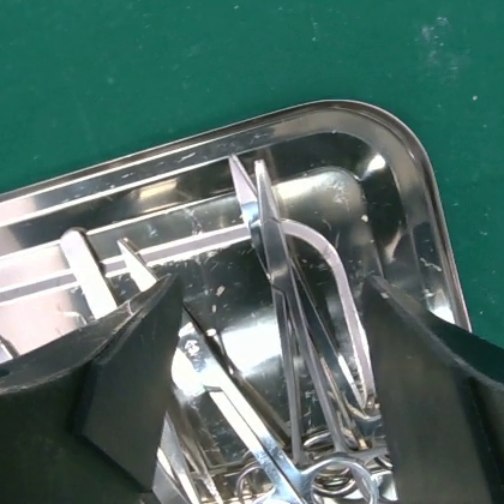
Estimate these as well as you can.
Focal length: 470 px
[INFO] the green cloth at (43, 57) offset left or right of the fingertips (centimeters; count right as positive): -8.4
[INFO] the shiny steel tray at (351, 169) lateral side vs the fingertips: right
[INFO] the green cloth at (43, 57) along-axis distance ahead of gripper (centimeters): 7.6
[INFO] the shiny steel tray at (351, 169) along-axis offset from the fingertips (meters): 0.041
